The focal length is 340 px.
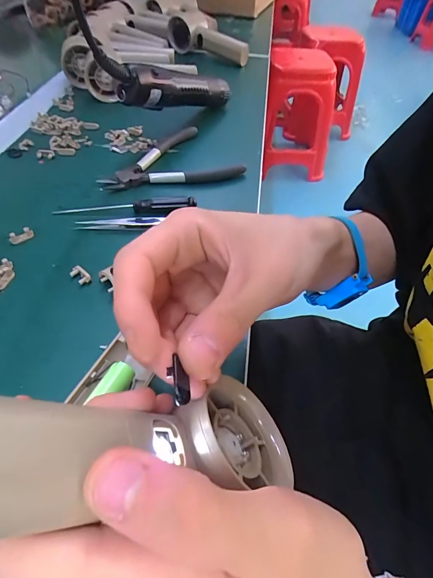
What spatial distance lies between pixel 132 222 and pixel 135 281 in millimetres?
192

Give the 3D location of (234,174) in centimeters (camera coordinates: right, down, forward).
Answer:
(2.0, -12.7, 37.6)

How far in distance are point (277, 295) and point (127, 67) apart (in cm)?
29.0

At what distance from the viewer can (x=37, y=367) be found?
0.778 ft

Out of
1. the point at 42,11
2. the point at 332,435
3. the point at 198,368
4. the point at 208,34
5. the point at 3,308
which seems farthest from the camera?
the point at 42,11

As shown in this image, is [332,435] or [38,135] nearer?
[332,435]

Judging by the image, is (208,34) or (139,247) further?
(208,34)

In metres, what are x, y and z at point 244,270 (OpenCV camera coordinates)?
(0.013, -0.008, 0.155)

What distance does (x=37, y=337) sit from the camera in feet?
0.80

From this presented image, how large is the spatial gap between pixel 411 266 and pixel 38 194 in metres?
0.37

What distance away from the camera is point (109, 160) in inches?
15.11

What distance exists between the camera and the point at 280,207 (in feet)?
6.29

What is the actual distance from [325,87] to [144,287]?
5.162ft

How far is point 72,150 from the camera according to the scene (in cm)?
39.1

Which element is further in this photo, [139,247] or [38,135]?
[38,135]

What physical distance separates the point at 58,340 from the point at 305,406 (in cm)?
23.7

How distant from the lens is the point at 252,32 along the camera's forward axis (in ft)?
2.63

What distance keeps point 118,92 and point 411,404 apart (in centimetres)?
41.4

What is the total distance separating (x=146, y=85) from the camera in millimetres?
340

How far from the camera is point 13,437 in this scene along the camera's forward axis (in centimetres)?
8.9

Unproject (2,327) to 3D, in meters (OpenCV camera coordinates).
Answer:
(-0.155, 0.028, 0.245)

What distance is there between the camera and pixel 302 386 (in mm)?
342

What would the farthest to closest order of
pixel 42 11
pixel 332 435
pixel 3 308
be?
pixel 42 11 > pixel 332 435 > pixel 3 308
